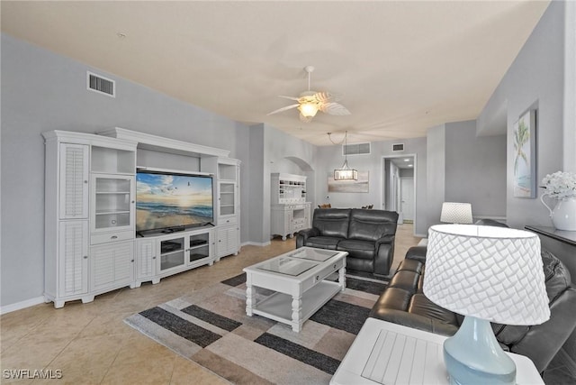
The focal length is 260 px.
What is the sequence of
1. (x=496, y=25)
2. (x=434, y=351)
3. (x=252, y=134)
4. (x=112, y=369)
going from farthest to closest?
(x=252, y=134) > (x=496, y=25) > (x=112, y=369) > (x=434, y=351)

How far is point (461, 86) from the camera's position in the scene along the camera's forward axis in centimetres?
393

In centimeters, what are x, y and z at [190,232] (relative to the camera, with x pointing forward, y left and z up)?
(420, 155, -63)

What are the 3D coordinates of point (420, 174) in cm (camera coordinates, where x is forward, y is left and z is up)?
(747, -375, 51)

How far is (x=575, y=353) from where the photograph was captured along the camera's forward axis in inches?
54.0

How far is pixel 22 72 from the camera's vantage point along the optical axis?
9.43 feet

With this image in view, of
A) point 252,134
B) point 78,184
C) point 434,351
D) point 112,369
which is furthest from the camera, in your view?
point 252,134

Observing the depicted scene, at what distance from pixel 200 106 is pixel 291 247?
11.4ft

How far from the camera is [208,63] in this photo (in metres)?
3.26

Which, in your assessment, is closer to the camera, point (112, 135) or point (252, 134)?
point (112, 135)

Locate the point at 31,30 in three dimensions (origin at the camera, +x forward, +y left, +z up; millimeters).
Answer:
(2666, 2581, 1633)

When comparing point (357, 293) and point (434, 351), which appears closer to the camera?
point (434, 351)

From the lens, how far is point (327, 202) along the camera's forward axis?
29.3 ft

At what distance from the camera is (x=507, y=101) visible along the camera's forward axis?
340 centimetres

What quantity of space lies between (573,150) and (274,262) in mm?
2675

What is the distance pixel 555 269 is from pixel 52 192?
14.0 feet

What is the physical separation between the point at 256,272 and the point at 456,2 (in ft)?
9.68

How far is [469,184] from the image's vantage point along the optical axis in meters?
5.94

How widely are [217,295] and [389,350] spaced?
250 cm

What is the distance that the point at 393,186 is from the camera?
1083cm

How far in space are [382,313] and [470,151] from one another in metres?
5.75

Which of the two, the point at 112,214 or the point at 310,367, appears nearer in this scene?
the point at 310,367

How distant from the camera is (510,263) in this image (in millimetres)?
763
